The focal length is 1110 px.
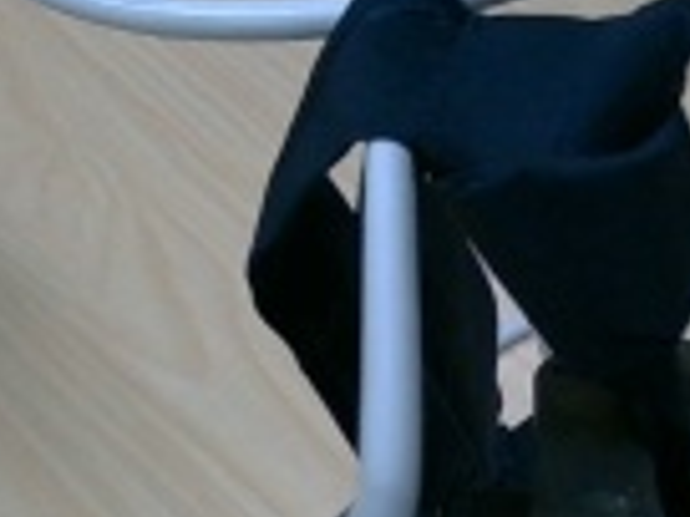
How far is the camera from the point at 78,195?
0.407m

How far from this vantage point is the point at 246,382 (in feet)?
1.105

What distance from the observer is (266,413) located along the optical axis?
0.328 metres

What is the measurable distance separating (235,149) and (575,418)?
0.315 meters

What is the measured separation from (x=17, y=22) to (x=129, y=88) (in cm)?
7.3

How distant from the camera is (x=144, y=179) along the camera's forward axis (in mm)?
402

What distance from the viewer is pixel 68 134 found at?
1.406ft

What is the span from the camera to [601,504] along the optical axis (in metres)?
0.077

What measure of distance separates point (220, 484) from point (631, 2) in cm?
21.9

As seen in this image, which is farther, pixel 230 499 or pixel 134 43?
pixel 134 43

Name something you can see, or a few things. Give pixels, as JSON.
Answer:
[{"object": "dark navy cloth", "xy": [540, 190]}]

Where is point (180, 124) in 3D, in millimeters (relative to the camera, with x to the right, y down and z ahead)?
(-56, -47, 414)

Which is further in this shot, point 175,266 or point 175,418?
point 175,266

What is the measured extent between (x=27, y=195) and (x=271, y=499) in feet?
0.535

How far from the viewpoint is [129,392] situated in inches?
13.70

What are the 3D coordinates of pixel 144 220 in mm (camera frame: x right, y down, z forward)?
(-65, -12, 391)

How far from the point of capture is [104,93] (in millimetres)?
437
